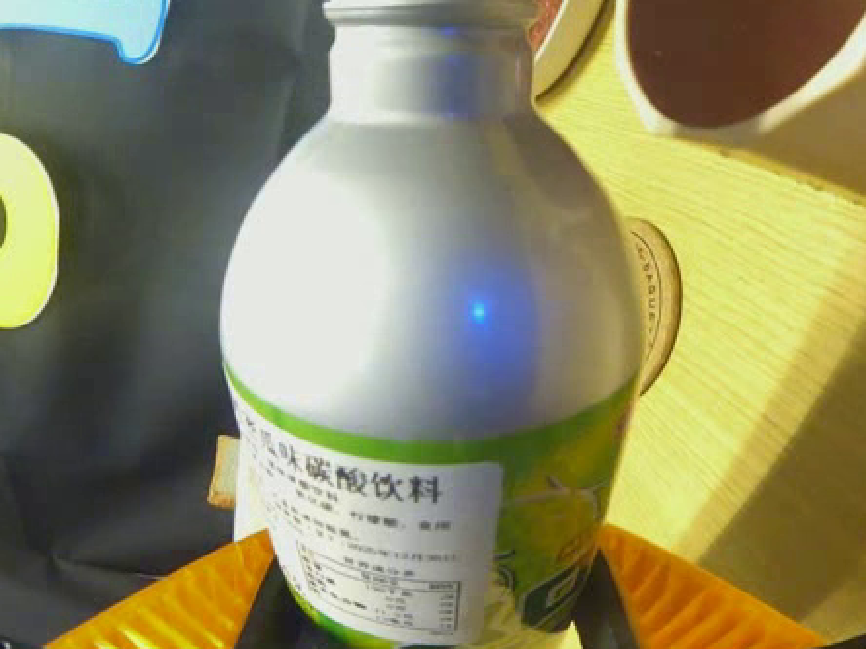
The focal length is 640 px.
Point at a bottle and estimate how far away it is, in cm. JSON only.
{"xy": [433, 279], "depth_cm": 7.3}
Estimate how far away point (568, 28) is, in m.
0.35
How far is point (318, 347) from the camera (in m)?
0.08
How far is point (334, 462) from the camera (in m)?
0.08
